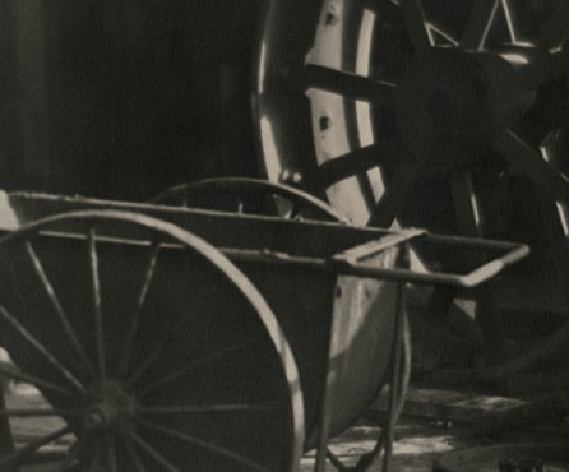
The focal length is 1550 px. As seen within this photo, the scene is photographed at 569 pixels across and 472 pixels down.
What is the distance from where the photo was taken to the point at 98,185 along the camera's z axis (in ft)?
27.1

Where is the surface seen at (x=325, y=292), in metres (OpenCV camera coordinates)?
(0.12, 0.16, 4.35)

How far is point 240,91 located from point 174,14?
0.53 meters

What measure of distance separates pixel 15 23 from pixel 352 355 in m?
4.14

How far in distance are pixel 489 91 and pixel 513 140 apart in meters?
0.23

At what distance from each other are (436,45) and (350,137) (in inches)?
33.9

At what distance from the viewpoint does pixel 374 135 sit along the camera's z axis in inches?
298

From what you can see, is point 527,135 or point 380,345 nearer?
point 380,345

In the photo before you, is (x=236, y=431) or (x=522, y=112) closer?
(x=236, y=431)

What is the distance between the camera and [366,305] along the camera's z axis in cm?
460

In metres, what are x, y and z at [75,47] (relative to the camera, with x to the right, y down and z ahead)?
(-1.10, -0.99, 8.16)

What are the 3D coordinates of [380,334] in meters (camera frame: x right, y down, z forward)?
(0.30, 0.30, 4.76)

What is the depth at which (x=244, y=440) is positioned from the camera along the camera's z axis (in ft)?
14.9

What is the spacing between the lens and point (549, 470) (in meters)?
5.63

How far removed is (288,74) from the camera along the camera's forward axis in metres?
6.97

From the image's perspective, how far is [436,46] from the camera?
6268mm

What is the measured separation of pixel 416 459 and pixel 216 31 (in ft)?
9.51

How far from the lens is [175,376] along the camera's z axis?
14.5 ft

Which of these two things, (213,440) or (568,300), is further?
(568,300)

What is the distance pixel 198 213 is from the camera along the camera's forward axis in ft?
16.8

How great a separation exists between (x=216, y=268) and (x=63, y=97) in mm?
4072
